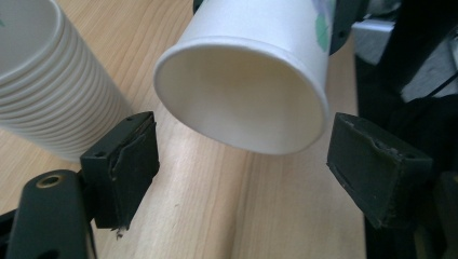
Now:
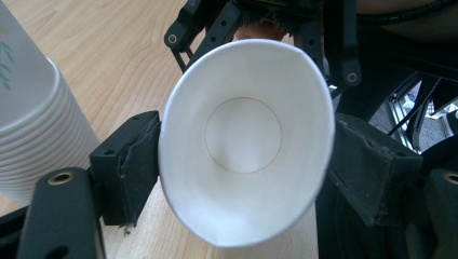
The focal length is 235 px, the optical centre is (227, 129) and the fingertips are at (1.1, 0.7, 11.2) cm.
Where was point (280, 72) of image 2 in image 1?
out of view
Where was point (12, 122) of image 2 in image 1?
[13, 68]
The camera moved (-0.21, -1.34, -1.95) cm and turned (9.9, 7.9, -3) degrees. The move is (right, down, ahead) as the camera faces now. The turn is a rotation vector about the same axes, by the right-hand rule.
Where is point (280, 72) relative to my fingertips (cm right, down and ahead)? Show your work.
Match in image 1: out of view, so can't triangulate
Depth by eye ~ 9.7 cm
Right of the camera = (x - centre x) * depth / focal length = (280 - 227) * 9.7 / 235 = 2.2 cm
Down from the camera = (y - centre y) * depth / focal length = (72 - 129) * 9.7 / 235 = -2.4 cm
From the fingertips = (right, down, depth) - fingertips = (2.2, -2.4, 9.7) - (1.1, 0.7, 11.2) = (1.1, -3.1, -1.5) cm
Is that point where the fingertips would close? no
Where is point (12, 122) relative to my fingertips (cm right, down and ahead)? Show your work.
Match in image 1: (13, 68)
Lens distortion: small
Corrected for the turn = (13, 68) rotated by (-9.9, -7.9, 3) degrees = (-42, 91)
Shift in x = -42 - 12 = -54 px
Pixels from centre = -42 - 227 = -269 px
Depth = (focal length * move right - pixels from centre * move ahead) / shift = (235 * (-0.21) - (-269) * (-1.95)) / (-54) = (-49.35 - 524.55) / (-54) = -573.9 / (-54) = 10.6 cm
Right of the camera = (x - centre x) * depth / focal length = (12 - 227) * 10.6 / 235 = -9.7 cm
Down from the camera = (y - centre y) * depth / focal length = (122 - 129) * 10.6 / 235 = -0.3 cm
From the fingertips = (right, down, depth) - fingertips = (-9.7, -0.3, 10.6) - (1.1, 0.7, 11.2) = (-10.8, -1.0, -0.6) cm
Is that point where the fingertips would close? no
